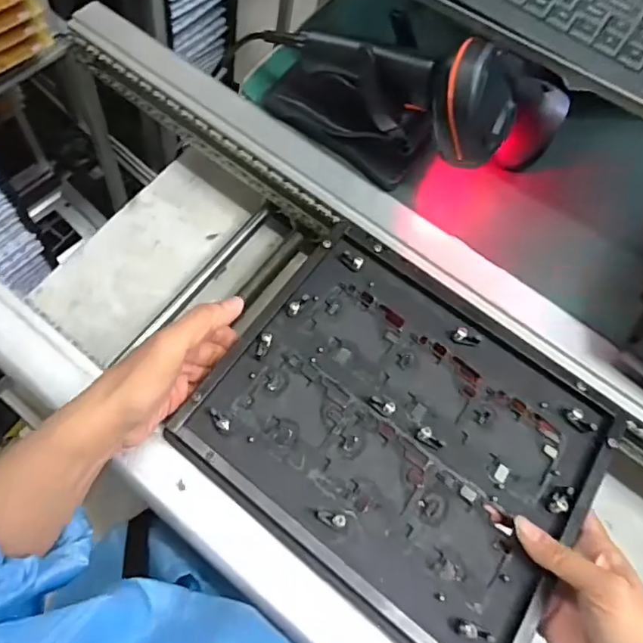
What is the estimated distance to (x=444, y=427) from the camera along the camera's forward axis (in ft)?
1.39

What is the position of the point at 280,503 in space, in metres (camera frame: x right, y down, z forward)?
(-0.031, 0.125, 0.375)

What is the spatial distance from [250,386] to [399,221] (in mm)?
203

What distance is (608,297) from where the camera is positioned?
0.50 meters

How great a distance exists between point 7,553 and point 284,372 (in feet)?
0.71

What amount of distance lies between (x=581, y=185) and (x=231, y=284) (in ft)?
1.12

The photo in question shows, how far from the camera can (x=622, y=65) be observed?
37.2 centimetres

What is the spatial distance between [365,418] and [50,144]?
100.6 centimetres

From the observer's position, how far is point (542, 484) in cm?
42.0

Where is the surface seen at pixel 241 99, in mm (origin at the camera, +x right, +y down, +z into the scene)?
(-80, -221, 498)

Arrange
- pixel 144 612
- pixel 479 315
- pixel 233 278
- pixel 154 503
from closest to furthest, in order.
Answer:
1. pixel 144 612
2. pixel 154 503
3. pixel 479 315
4. pixel 233 278

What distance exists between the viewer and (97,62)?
1.704 ft

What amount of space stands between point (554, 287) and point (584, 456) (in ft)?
0.54

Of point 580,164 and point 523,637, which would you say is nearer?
point 523,637

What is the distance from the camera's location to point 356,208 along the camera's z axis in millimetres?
478

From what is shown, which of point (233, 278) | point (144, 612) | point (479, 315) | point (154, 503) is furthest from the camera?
point (233, 278)

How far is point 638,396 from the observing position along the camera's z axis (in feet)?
1.53

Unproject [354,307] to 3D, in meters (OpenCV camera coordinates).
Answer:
(0.025, -0.013, 0.449)

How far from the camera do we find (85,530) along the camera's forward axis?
0.35 meters

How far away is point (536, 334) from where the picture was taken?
0.48m

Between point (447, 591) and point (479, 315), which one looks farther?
point (479, 315)

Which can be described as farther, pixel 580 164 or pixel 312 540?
pixel 580 164

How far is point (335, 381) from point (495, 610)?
179 mm
